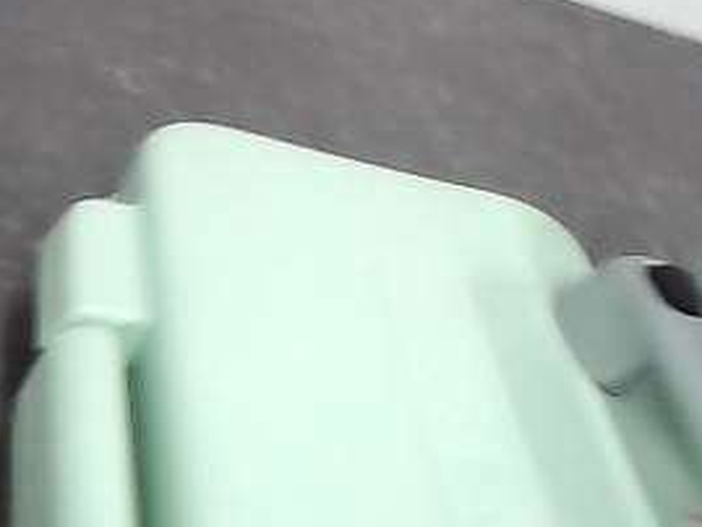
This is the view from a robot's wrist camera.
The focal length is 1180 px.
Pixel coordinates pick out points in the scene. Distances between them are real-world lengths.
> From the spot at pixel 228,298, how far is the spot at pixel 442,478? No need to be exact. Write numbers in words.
three inches
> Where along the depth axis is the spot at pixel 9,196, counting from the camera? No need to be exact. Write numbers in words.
seventeen inches
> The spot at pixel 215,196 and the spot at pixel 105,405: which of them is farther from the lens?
the spot at pixel 215,196
